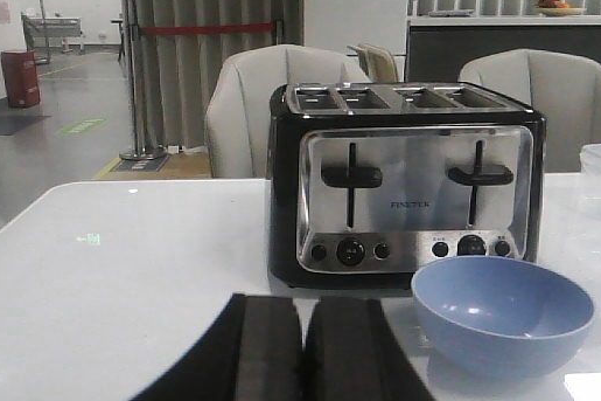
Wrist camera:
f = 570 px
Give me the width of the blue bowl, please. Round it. Measured across, the blue bowl comes to 12 cm.
